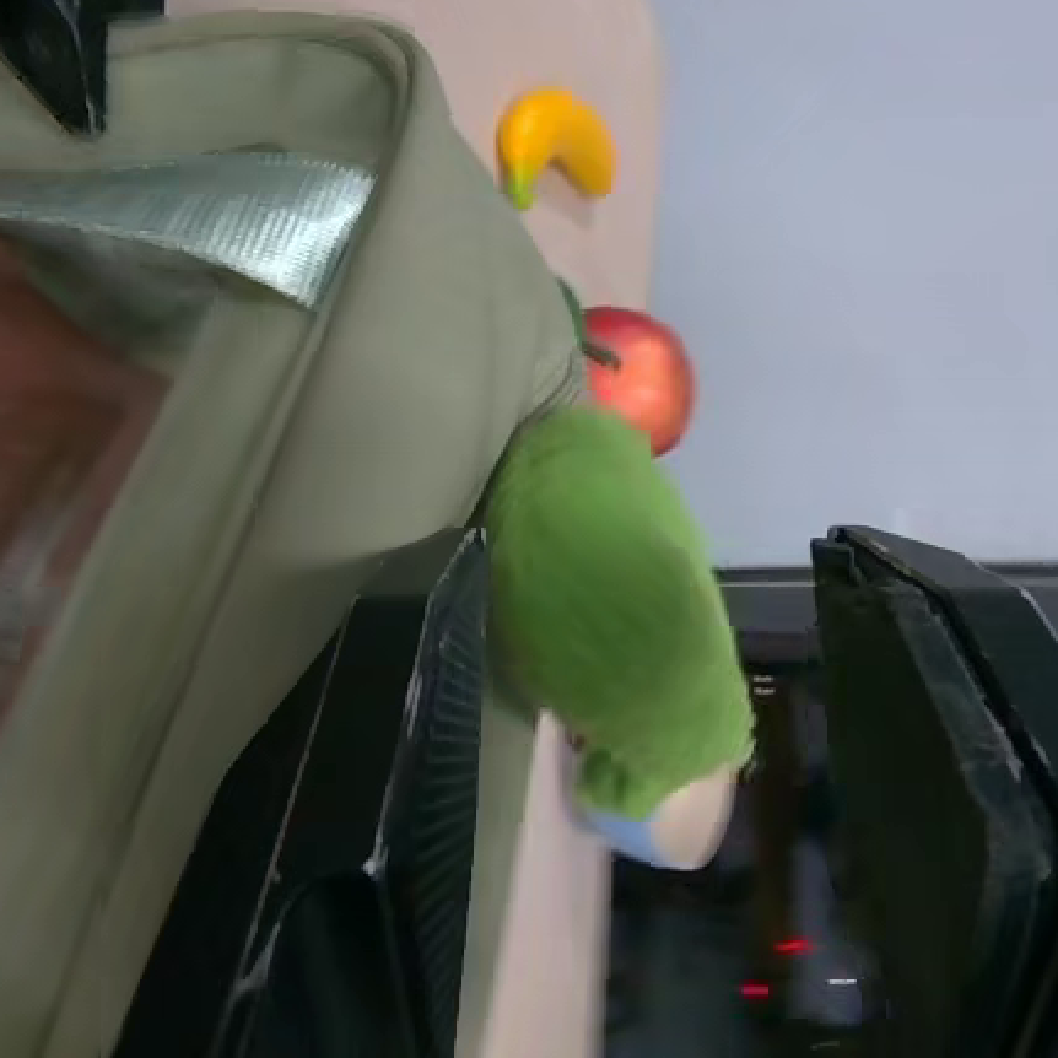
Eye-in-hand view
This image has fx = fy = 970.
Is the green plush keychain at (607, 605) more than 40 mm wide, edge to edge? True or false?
False
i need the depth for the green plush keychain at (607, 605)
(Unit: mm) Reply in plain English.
The range from the camera to the green plush keychain at (607, 605) is 114 mm.
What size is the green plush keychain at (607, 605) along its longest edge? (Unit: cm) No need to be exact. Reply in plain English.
The longest side of the green plush keychain at (607, 605) is approximately 5 cm.
